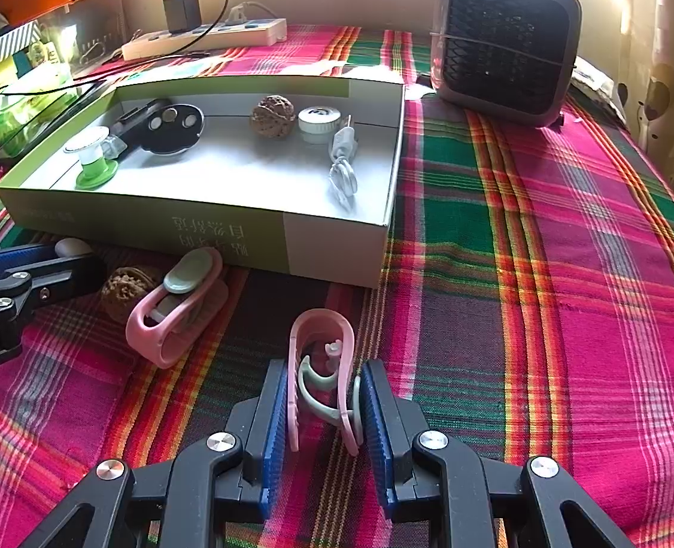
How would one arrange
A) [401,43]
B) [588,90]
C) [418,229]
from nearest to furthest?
[418,229], [588,90], [401,43]

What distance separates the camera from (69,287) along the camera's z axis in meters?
0.125

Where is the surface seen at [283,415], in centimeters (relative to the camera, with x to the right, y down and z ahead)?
(-1.5, 4.0, 9.7)

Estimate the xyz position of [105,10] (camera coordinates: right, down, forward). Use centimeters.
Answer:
(-41.4, -48.5, 44.2)

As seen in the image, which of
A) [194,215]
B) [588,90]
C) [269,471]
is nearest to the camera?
[269,471]

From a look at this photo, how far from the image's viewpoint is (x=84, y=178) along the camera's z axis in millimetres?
202

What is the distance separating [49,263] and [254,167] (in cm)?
12.9

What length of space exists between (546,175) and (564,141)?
0.080 m

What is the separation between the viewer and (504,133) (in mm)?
253

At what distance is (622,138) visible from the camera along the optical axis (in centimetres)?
29.2

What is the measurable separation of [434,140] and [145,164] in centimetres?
19.9

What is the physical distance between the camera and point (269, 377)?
106 millimetres

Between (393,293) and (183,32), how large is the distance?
20.27 inches

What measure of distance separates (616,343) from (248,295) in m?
0.173

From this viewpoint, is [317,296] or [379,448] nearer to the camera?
[379,448]

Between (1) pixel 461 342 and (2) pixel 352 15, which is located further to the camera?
(2) pixel 352 15

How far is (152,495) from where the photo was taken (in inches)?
2.38

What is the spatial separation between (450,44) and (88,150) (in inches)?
10.68

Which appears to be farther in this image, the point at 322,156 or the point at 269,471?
the point at 322,156

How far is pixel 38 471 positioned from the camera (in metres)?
0.093

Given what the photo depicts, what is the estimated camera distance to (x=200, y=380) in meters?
0.127

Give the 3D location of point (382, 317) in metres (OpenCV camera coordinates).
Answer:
(0.018, 0.017, 0.147)

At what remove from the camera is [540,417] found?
11.7 centimetres
